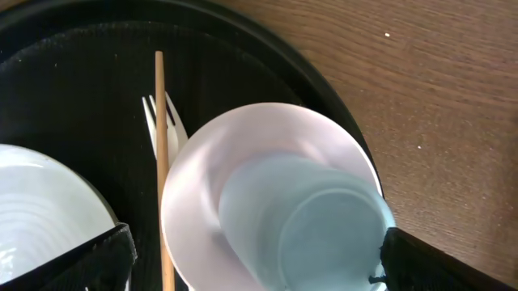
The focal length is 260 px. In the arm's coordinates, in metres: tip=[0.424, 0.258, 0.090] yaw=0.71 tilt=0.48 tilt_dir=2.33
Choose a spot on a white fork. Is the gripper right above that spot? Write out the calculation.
White fork: at (176, 134)
Spot straight below the gripper: (260, 199)
Error right in the image ~ -0.058 m
Error up in the image ~ 0.046 m
Image right, in the arm's axes = (cos(yaw), sin(yaw)) = (cos(0.71), sin(0.71)) = (0.758, 0.652)
Image up, in the arm's axes = (-sin(yaw), cos(yaw)) = (-0.652, 0.758)
Move = error right * image right + error up * image up = -0.058 * (0.758, 0.652) + 0.046 * (-0.652, 0.758) = (-0.074, -0.003) m
Goal = tip + move = (0.424, 0.258) + (-0.074, -0.003) = (0.350, 0.255) m
Distance to move = sqrt((-0.074)**2 + (-0.003)**2) = 0.074 m
Lined up (within 0.02 m)? 0.074 >= 0.02, so no
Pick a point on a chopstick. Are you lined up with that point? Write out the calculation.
Chopstick: at (163, 158)
Spot straight below the gripper: (260, 199)
Error right in the image ~ -0.065 m
Error up in the image ~ 0.030 m
Image right, in the arm's axes = (cos(yaw), sin(yaw)) = (cos(0.71), sin(0.71)) = (0.758, 0.652)
Image up, in the arm's axes = (-sin(yaw), cos(yaw)) = (-0.652, 0.758)
Move = error right * image right + error up * image up = -0.065 * (0.758, 0.652) + 0.030 * (-0.652, 0.758) = (-0.069, -0.020) m
Goal = tip + move = (0.424, 0.258) + (-0.069, -0.020) = (0.355, 0.238) m
Distance to move = sqrt((-0.069)**2 + (-0.020)**2) = 0.072 m
Lined up (within 0.02 m)? 0.072 >= 0.02, so no
